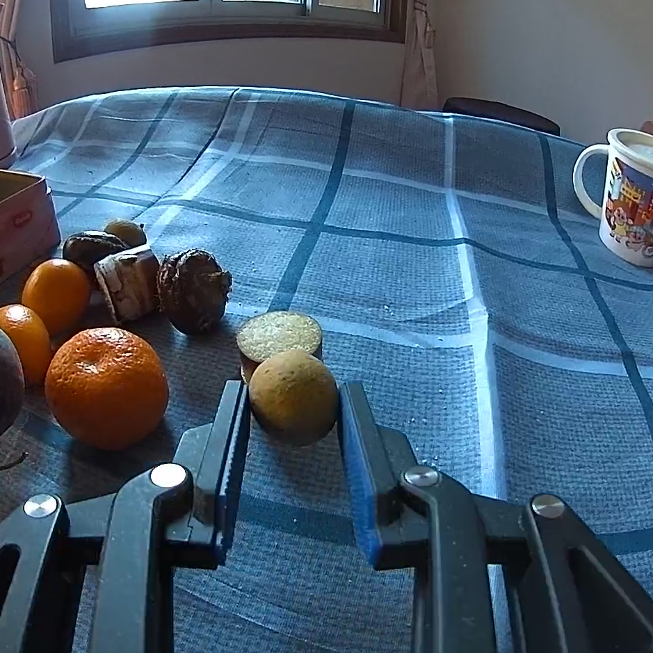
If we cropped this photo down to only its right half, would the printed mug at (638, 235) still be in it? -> Yes
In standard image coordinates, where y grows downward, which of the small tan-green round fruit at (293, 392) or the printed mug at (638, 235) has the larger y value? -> The small tan-green round fruit
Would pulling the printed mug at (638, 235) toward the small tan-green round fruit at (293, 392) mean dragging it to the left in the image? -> Yes
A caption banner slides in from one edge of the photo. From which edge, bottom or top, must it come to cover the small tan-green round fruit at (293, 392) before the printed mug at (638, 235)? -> Bottom
